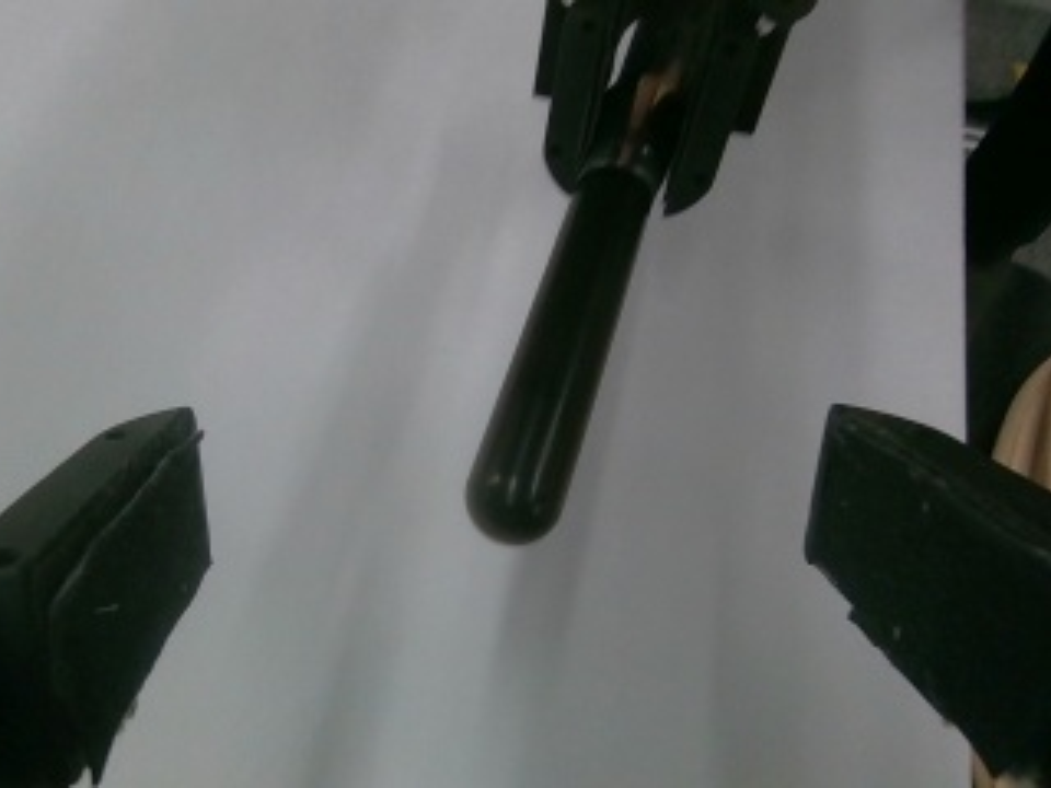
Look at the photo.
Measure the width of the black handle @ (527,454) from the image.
approximately 0.016 m

